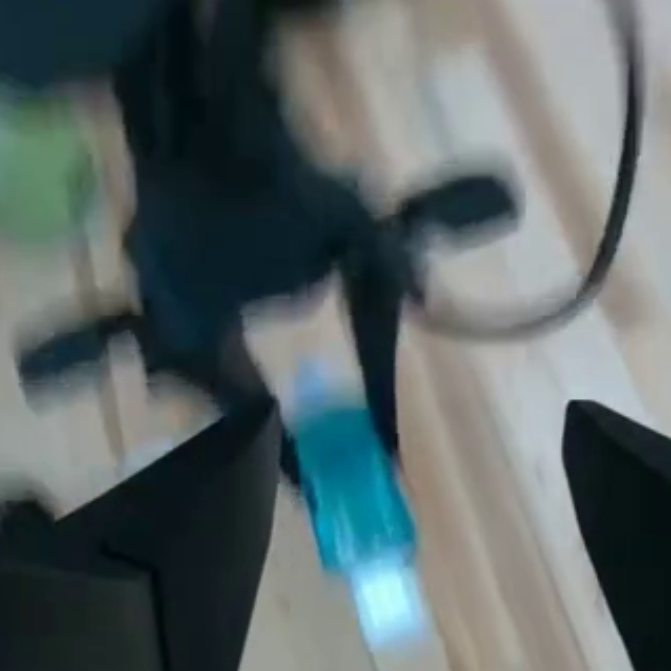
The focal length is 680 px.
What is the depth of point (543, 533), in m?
0.435
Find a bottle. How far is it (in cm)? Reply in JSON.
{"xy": [356, 497], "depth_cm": 24.0}
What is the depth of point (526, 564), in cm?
43.1
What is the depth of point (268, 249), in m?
0.175
